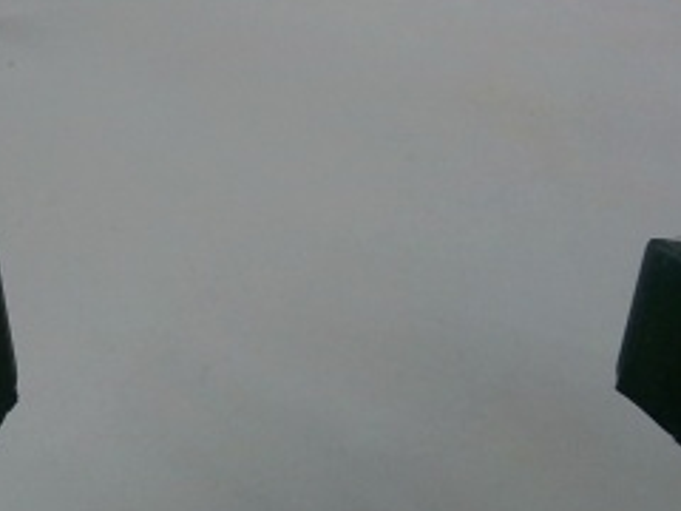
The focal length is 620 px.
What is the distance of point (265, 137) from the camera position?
0.838ft

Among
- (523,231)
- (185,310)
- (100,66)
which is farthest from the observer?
(100,66)

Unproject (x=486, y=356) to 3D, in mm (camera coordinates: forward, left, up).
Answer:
(170, -38, -27)

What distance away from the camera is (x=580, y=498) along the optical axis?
13.9 cm

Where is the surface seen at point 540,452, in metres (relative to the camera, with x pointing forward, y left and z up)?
(0.148, -0.046, -0.046)

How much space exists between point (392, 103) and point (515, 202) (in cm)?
8.1

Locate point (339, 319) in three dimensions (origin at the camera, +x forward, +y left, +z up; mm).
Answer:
(180, 1, -19)

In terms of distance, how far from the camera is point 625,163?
233 mm

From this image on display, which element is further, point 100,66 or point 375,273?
point 100,66

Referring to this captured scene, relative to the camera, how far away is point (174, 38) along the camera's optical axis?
33.3 cm

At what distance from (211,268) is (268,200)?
3.9 cm

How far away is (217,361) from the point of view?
168 mm

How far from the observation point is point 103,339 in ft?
0.57

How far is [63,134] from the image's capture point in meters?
0.26

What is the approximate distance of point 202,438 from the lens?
150 mm

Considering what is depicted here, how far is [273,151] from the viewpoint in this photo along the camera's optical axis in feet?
0.81

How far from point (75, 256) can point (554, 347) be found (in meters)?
0.15

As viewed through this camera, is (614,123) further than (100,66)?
No

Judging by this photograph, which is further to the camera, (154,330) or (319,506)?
(154,330)

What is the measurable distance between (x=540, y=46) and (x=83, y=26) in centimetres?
25.0

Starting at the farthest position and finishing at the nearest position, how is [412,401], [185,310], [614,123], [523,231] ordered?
[614,123], [523,231], [185,310], [412,401]

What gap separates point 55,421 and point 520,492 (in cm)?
11.6

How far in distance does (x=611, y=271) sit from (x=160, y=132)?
182 millimetres
